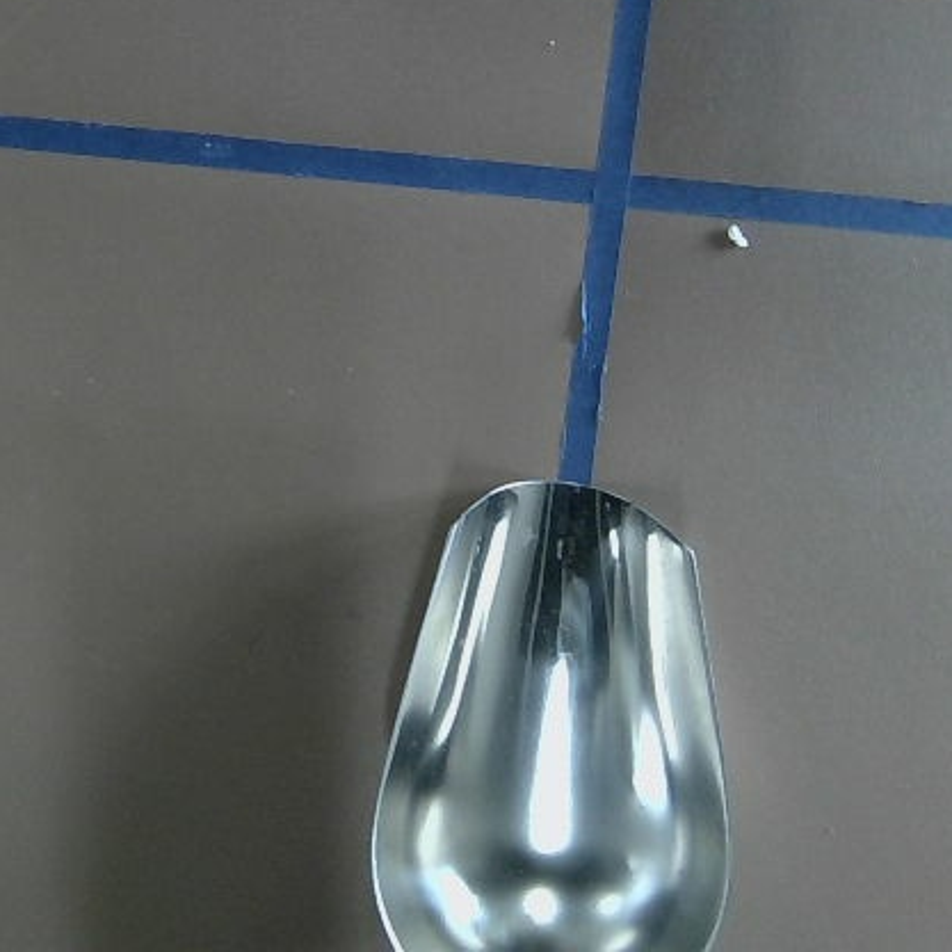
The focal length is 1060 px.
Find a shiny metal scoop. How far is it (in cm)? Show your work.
Position in the image: (553, 820)
Opposite edges: (400, 716), (713, 716)
Size in the image = 713 - 400 = 313 px
True size ≈ 9.0 cm
Depth = focal length * true size / size in the image = 1060 * 9.0 / 313 = 30.5 cm
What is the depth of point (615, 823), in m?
0.299
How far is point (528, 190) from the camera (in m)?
0.319
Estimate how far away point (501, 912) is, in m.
0.300
